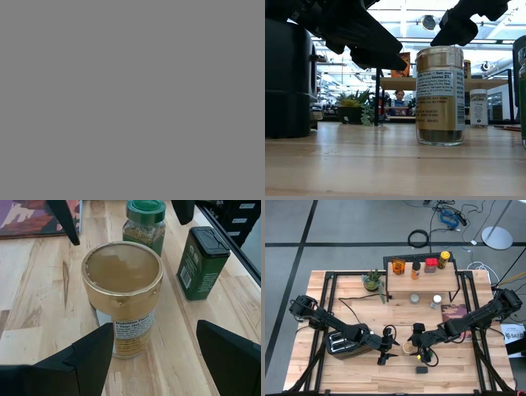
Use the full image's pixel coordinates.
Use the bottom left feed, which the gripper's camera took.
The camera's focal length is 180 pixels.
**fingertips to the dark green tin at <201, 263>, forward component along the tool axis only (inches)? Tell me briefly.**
Still 4.2 inches.

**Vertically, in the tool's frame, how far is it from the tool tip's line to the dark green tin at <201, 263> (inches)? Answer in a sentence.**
Nudge it 1.0 inches up.

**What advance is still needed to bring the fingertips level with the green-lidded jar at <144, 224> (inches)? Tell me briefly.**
Estimated 4.5 inches.

